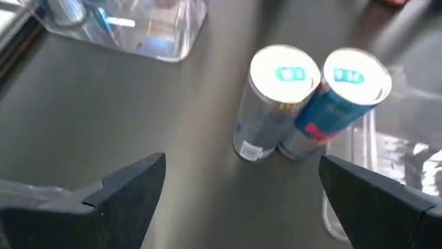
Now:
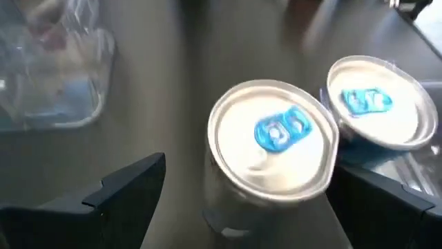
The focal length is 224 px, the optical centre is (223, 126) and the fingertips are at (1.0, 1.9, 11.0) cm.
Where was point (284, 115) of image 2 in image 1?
[294, 67]
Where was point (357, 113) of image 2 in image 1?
[337, 79]
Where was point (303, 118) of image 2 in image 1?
[303, 71]
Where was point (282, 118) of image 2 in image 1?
[292, 68]
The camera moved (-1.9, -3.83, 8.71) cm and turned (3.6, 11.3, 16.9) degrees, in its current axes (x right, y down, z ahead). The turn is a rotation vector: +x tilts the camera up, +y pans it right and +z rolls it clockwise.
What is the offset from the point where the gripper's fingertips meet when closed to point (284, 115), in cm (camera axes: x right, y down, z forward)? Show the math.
In image 1: (294, 67)
Lens distortion: small
Corrected for the turn = (294, 67) rotated by (-3.6, -11.3, -16.9) degrees = (231, 73)
Disparity in x = 231 - 284 = -53 px
Pixels from centre = 231 - 223 = 8 px
Depth = (focal length * move right - pixels from centre * move ahead) / disparity = (224 * (-1.9) - 8 * 8.71) / (-53) = (-425.6 - 69.68) / (-53) = -495.28 / (-53) = 9.3 cm
Right of the camera = (x - centre x) * depth / focal length = (284 - 223) * 9.3 / 224 = 2.5 cm
Down from the camera = (y - centre y) * depth / focal length = (115 - 126) * 9.3 / 224 = -0.5 cm
Offset = (right, down, depth) - fingertips = (2.5, -0.5, 9.3) - (1.0, 1.9, 11.0) = (1.5, -2.4, -1.7) cm
Between the fingers? no
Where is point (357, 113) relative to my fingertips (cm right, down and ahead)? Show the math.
In image 1: (337, 79)
Lens distortion: small
Corrected for the turn = (337, 79) rotated by (-3.6, -11.3, -16.9) degrees = (271, 74)
Disparity in x = 271 - 357 = -86 px
Pixels from centre = 271 - 223 = 48 px
Depth = (focal length * move right - pixels from centre * move ahead) / disparity = (224 * (-1.9) - 48 * 8.71) / (-86) = (-425.6 - 418.08) / (-86) = -843.68 / (-86) = 9.8 cm
Right of the camera = (x - centre x) * depth / focal length = (357 - 223) * 9.8 / 224 = 5.9 cm
Down from the camera = (y - centre y) * depth / focal length = (113 - 126) * 9.8 / 224 = -0.6 cm
Offset = (right, down, depth) - fingertips = (5.9, -0.6, 9.8) - (1.0, 1.9, 11.0) = (4.9, -2.5, -1.2) cm
Between the fingers? no
